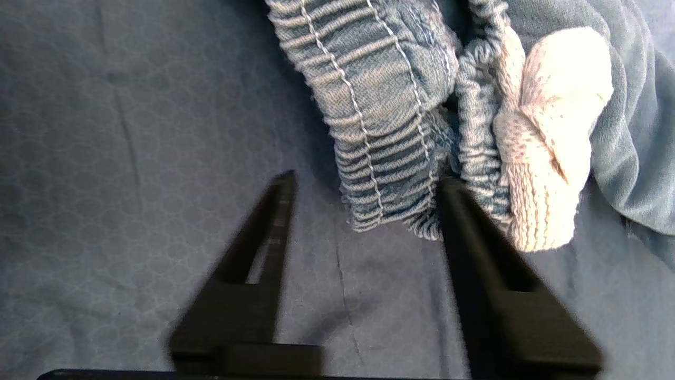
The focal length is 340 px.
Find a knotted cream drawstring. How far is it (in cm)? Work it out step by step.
Position in the image: (548, 142)
Endpoints: (552, 249), (553, 32)
Size in the image = √((553 - 552)² + (249 - 32)²) = 217 px
Real size ≈ 8.2 cm
Depth = focal length × real size / size in the image = 340 × 8.2 / 217 = 12.8 cm
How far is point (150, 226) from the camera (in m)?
0.118
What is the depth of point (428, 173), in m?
0.136
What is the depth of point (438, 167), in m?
0.138
